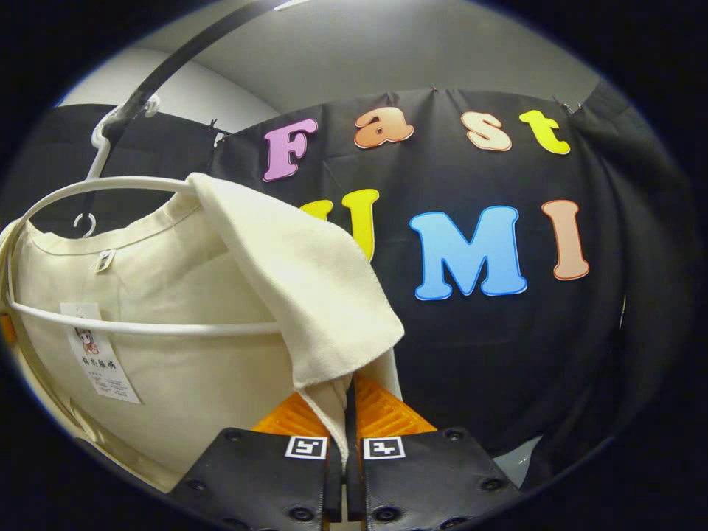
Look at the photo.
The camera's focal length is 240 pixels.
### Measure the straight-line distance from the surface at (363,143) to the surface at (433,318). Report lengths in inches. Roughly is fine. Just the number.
29

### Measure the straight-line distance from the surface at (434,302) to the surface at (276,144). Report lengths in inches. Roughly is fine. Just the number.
38

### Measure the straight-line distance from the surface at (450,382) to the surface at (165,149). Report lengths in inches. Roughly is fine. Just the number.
67

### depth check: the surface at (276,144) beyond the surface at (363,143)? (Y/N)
Y

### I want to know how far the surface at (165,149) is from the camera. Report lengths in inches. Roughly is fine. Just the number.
30

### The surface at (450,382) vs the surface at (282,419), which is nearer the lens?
surface at (282,419)

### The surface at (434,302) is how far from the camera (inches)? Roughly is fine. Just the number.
26

